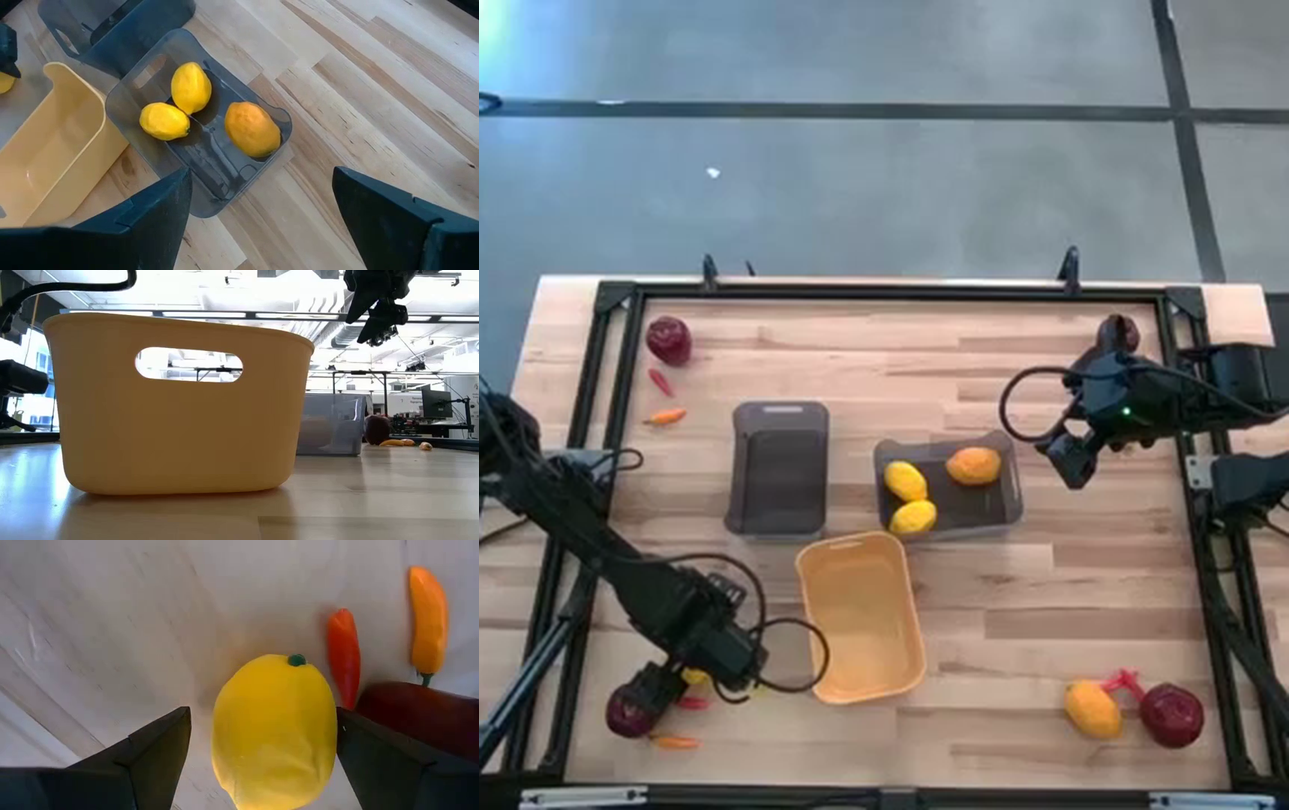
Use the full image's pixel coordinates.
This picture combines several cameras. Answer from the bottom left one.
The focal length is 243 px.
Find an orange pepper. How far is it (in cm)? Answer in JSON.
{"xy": [427, 618], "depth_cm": 12.5}
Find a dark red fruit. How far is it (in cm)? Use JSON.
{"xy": [423, 716], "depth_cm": 10.5}
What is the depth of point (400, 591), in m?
0.124
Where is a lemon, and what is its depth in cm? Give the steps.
Pixel: (273, 731)
Opposite edges: (212, 731), (336, 731)
Apparent size = 336 - 212 = 124 px
Physical size ≈ 4.8 cm
Distance = focal length · physical size / apparent size = 243 · 4.8 / 124 = 9.4 cm
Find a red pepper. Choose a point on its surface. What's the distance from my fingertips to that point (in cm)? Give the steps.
Where the fingertips would meet: pixel (263, 719), depth ≈ 11.0 cm
Red pepper: pixel (343, 656), depth ≈ 12.1 cm
Forward = object depth - fingertip depth = 12.1 - 11.0 = 1.1 cm
Right of the fingertips ≈ 4.2 cm
Down from the fingertips ≈ -2.9 cm
Straight-line distance = √(forward² + right² + down²) = √(1.1² + 4.2² + (-2.9)²) = 5.2 cm
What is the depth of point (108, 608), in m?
0.092
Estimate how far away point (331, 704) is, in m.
0.095
